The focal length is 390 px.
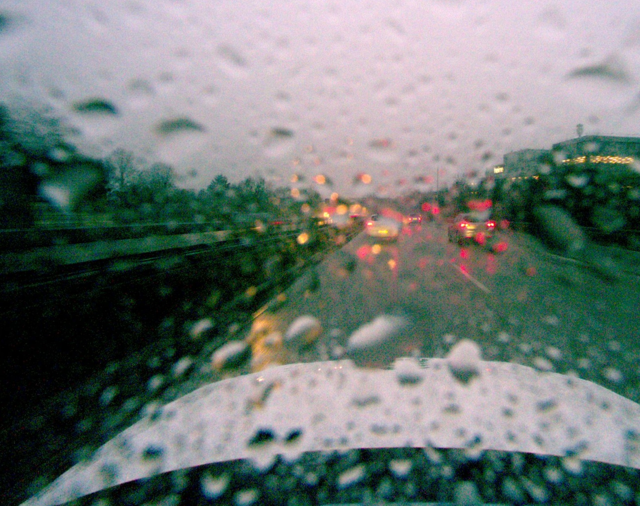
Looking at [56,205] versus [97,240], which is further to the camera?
[56,205]

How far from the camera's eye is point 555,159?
25.5m

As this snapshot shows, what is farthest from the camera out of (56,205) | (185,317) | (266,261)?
(56,205)

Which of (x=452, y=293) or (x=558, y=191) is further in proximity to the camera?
(x=558, y=191)

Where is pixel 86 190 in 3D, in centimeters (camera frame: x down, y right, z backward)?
(-458, -1622, -3120)

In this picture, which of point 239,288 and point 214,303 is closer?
point 214,303

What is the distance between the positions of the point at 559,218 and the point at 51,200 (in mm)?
32318

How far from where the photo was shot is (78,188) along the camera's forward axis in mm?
30687

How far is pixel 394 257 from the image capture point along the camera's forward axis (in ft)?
64.2

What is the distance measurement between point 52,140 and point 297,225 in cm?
2132

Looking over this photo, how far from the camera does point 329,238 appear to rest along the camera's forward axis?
22922mm

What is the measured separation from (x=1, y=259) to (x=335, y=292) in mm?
4898

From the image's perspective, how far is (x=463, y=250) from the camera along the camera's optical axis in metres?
16.9

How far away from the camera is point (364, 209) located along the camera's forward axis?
19581 mm

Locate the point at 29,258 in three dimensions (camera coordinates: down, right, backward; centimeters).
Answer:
(1, -301, -485)

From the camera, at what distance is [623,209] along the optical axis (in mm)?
21640

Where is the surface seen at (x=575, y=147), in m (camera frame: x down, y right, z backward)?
(-7.38, 18.52, -24.87)

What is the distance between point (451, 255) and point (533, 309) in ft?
38.9

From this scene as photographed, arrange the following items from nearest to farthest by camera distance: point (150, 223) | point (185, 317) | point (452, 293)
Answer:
point (185, 317)
point (150, 223)
point (452, 293)

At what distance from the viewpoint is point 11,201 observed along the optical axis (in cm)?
2322

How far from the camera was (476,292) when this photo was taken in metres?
7.11

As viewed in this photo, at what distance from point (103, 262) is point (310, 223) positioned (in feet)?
42.9

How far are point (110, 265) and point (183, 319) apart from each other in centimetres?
129
